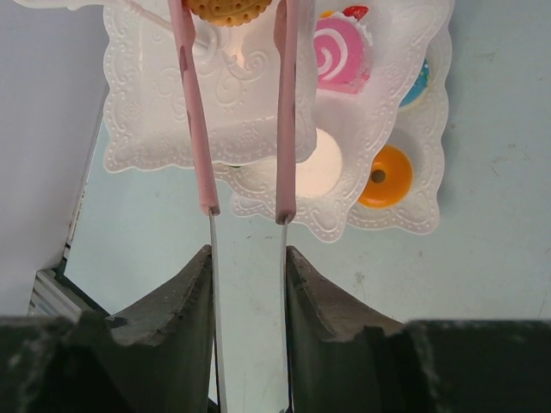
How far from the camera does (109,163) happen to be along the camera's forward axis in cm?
22.9

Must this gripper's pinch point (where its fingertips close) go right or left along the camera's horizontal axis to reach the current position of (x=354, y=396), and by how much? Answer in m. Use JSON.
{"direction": "right", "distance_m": 0.023}

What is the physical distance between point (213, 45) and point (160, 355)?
0.178 m

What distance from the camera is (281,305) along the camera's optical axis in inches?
18.79

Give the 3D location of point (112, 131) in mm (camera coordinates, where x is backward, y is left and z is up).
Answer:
(-234, 106, 49)

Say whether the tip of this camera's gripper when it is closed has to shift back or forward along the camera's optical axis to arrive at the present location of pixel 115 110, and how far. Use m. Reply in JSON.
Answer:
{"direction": "forward", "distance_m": 0.084}

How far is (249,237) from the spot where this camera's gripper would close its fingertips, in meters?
0.348

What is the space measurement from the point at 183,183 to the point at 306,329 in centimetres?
47.8

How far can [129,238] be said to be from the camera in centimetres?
60.0

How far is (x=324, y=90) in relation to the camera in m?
0.304

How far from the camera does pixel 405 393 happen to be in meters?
0.044

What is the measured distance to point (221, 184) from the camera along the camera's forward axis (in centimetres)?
51.2

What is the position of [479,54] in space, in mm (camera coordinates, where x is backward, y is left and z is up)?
(-374, -199, 149)

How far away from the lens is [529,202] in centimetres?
35.9

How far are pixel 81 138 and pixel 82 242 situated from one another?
0.666 feet

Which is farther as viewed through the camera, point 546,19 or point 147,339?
point 546,19

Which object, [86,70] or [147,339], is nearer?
[147,339]

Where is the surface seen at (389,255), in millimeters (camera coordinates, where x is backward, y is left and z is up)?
(-416, -124, -55)

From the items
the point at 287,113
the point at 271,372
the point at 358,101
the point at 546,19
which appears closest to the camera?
the point at 287,113

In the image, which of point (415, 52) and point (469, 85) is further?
point (469, 85)

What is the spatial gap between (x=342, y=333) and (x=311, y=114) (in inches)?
5.48

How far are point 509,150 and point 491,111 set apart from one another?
0.041 meters

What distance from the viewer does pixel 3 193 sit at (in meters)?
0.610

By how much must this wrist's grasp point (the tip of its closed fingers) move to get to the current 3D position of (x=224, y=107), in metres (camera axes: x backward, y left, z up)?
(-0.051, 0.017, 0.072)

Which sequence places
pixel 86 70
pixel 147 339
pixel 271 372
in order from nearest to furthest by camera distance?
pixel 147 339 → pixel 271 372 → pixel 86 70

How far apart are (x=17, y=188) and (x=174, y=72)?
0.576m

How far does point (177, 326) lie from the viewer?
3.20 inches
